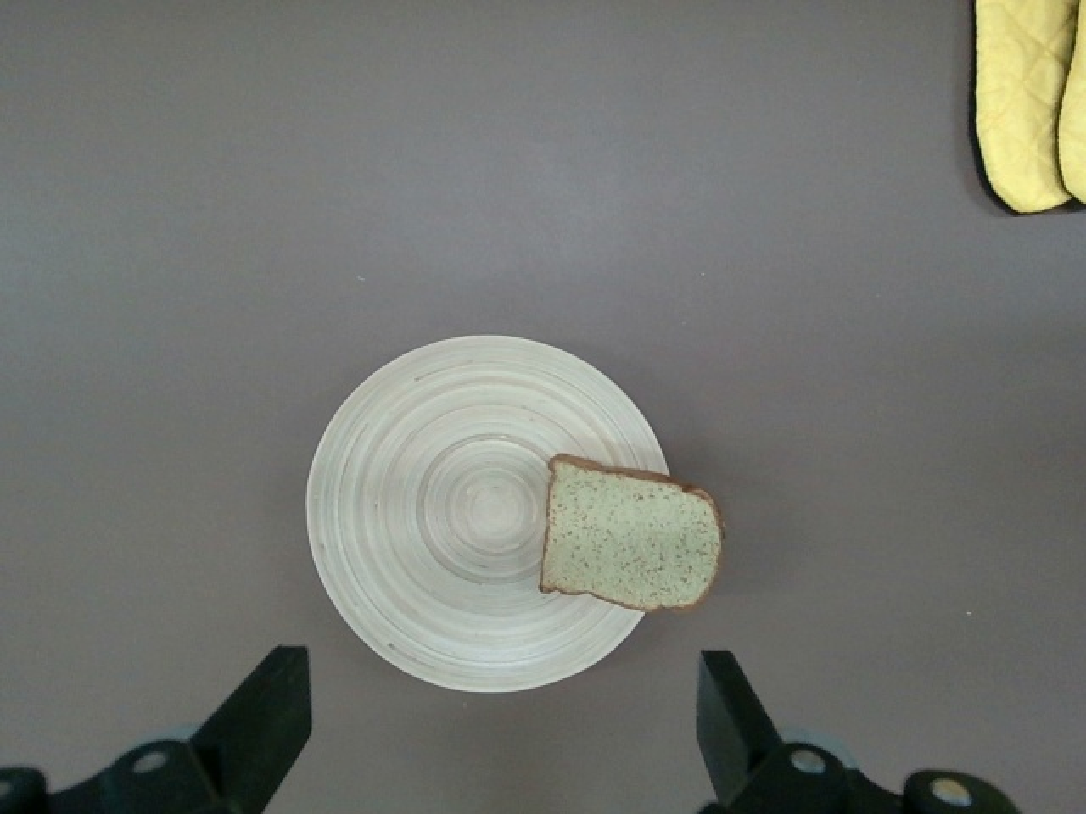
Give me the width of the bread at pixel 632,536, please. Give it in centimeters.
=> approximately 13.9 cm
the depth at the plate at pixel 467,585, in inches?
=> approximately 22.3 in
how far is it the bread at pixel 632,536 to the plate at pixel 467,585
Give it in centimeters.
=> approximately 15.3 cm
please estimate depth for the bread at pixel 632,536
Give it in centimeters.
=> approximately 51.7 cm
